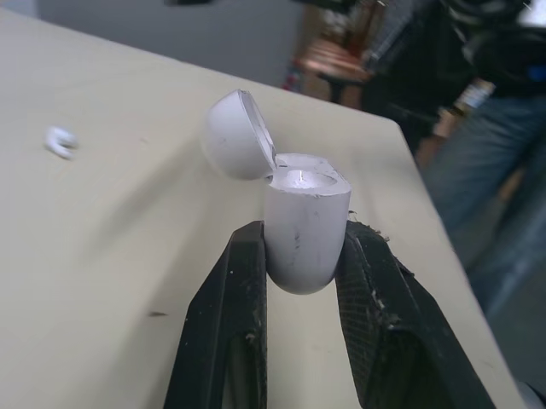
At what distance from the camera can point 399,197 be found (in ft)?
1.024

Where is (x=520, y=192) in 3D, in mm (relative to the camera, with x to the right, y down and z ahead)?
(616, -32, 848)

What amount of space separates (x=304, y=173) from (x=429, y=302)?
0.123 ft

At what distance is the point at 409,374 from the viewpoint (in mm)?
60

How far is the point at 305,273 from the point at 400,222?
0.693 ft

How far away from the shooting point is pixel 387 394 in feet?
0.212

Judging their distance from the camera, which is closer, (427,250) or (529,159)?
(427,250)

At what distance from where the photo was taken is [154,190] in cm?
22.3

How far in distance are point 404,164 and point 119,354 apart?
363 mm

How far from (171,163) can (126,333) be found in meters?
0.153

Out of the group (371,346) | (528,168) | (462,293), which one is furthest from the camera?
(528,168)

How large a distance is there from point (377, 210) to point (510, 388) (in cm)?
14.6

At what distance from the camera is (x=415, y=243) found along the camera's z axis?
0.816 ft

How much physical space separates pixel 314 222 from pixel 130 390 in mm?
92

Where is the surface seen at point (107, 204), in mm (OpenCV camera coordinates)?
(-98, -1, 199)

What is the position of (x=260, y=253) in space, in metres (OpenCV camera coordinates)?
(-0.003, 0.011, 0.076)

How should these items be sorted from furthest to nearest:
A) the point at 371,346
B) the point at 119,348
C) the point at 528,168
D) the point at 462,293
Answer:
1. the point at 528,168
2. the point at 462,293
3. the point at 119,348
4. the point at 371,346

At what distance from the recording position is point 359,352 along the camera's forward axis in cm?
7.0

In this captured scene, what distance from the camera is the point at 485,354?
0.171 metres

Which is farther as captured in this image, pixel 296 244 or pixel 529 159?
pixel 529 159

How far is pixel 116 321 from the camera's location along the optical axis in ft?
0.445

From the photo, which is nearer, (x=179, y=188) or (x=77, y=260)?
(x=77, y=260)

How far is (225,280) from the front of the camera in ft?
0.225
